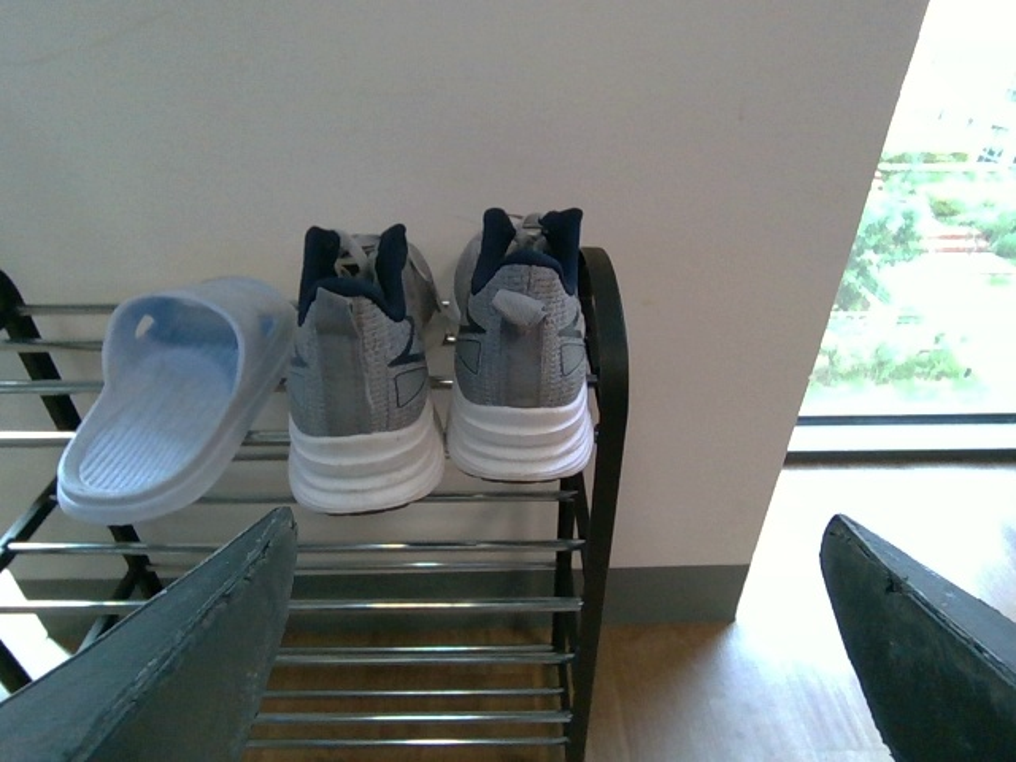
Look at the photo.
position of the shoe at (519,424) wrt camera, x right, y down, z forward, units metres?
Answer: 0.005, 0.017, 0.306
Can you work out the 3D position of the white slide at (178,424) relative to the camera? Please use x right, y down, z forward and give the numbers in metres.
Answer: -0.185, 0.020, 0.352
